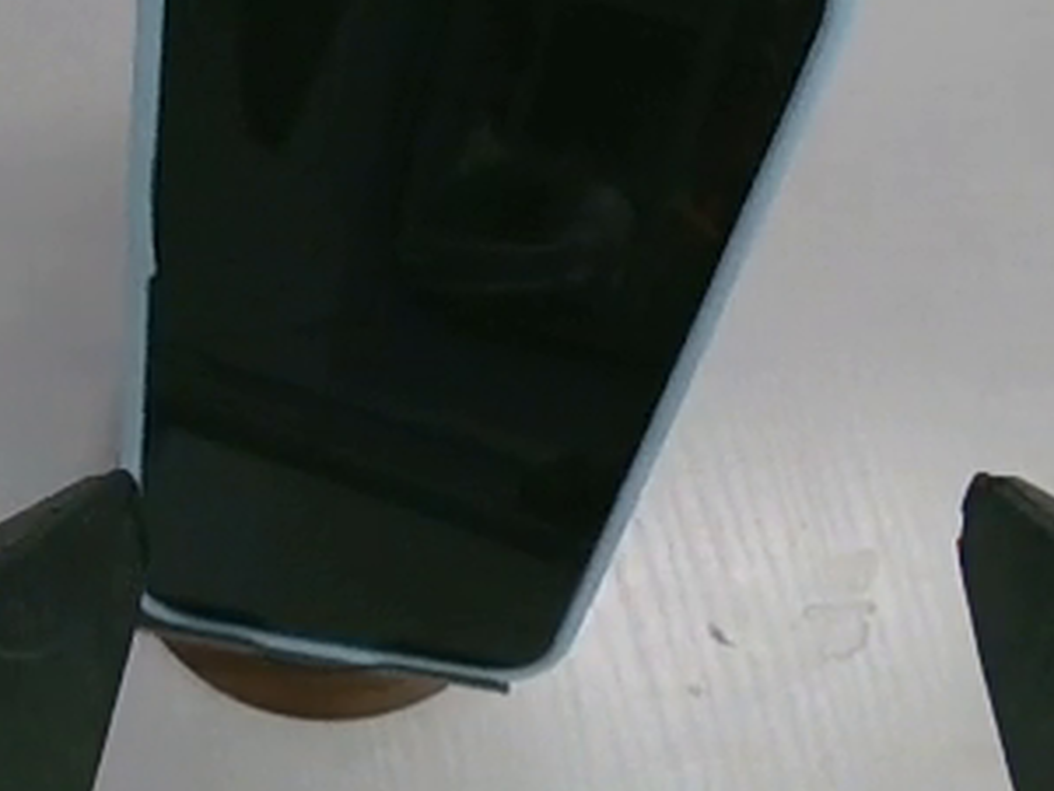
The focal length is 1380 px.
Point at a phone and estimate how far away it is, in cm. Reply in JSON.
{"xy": [481, 33], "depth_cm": 14.8}
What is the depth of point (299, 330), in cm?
18.1
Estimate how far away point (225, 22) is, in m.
0.149
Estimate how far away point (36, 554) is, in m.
0.121
